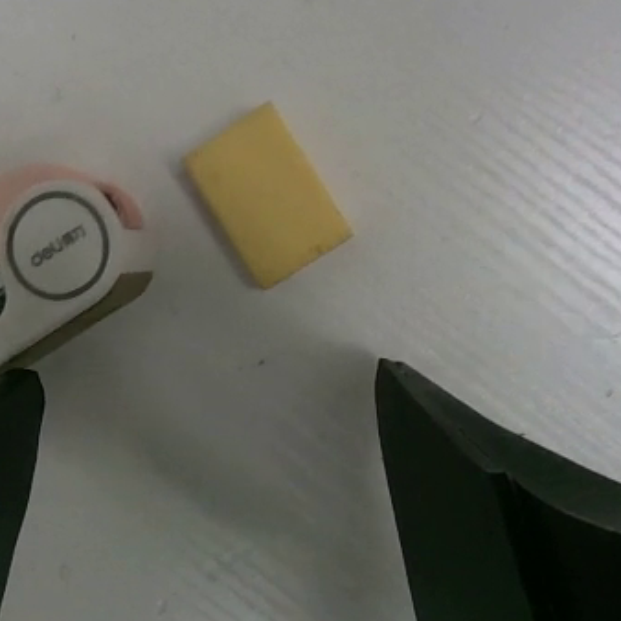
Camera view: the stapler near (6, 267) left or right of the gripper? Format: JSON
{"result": "left"}
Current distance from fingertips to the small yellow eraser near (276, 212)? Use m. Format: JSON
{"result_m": 0.037}
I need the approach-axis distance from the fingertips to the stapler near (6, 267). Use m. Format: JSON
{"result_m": 0.013}
